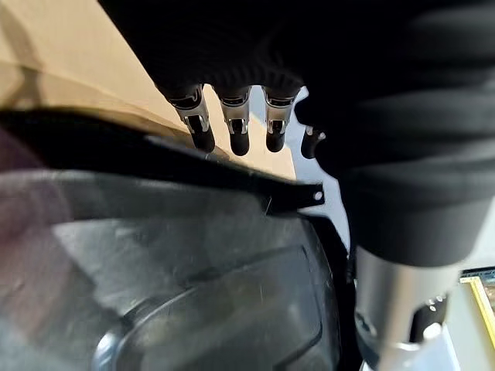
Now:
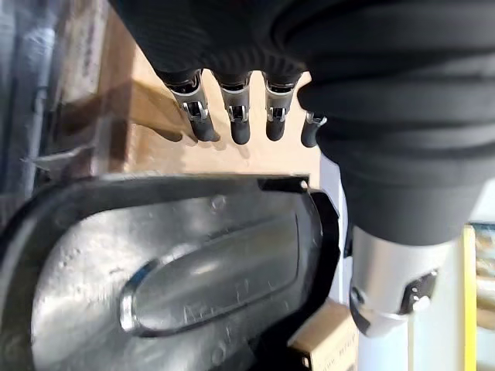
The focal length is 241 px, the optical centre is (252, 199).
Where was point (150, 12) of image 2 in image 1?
on the gripper
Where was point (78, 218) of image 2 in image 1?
moved
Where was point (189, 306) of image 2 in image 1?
out of view
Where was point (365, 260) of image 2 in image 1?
on the gripper
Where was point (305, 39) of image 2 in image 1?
on the gripper
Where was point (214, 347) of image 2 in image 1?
out of view
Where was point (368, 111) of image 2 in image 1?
on the gripper
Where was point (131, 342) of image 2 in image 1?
out of view
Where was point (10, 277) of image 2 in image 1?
out of view
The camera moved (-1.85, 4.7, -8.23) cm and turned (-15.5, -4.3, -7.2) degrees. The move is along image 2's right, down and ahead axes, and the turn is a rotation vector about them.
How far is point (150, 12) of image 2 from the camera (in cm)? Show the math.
Same point in image 1: it moves with the camera, so can't triangulate
Depth ~ 6.8 cm
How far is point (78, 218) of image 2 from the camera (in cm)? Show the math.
Same point in image 1: it moved, so can't triangulate
Depth ~ 11.2 cm
